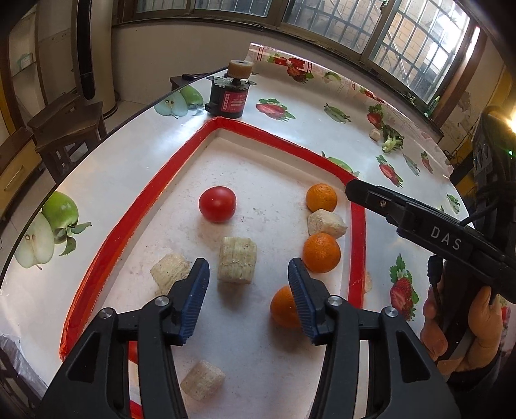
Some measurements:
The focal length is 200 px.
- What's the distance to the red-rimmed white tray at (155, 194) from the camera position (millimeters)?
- That's 163 mm.
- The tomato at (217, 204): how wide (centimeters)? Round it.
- It measures about 3 cm.
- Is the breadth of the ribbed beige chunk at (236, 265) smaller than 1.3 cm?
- no
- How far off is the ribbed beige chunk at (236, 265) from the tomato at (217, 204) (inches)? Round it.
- roughly 2 in
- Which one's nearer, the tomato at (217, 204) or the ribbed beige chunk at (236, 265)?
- The ribbed beige chunk is closer to the camera.
